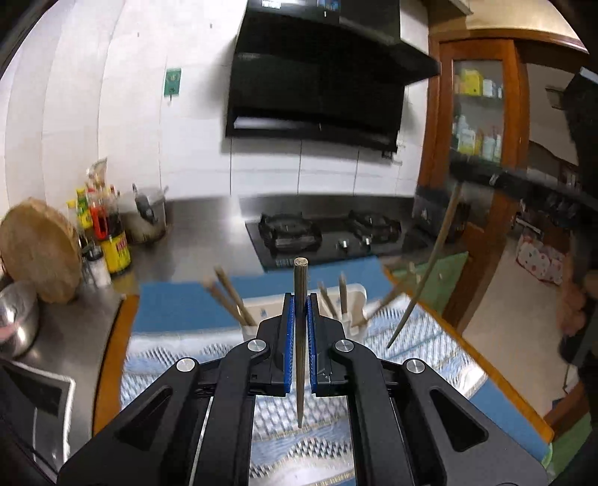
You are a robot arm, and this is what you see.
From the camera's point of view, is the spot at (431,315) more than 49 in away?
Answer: no
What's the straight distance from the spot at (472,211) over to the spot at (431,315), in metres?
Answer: approx. 0.956 m
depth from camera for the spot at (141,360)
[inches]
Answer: approx. 12.1 in
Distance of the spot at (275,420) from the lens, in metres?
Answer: approx. 0.268 m
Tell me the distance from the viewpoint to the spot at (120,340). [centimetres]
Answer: approx. 34.3 cm
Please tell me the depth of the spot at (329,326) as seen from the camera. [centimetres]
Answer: approx. 9.3 cm
